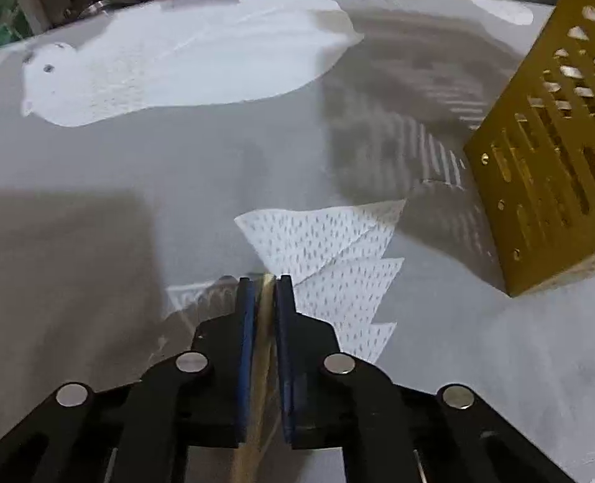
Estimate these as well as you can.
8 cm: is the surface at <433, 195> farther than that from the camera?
yes
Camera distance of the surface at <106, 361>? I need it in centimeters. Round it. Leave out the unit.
12
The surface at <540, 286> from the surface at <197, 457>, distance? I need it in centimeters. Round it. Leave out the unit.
14
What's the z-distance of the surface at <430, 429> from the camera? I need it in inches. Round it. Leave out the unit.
3
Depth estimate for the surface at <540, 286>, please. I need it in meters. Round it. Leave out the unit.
0.13
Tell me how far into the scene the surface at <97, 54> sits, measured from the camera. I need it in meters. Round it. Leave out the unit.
0.16
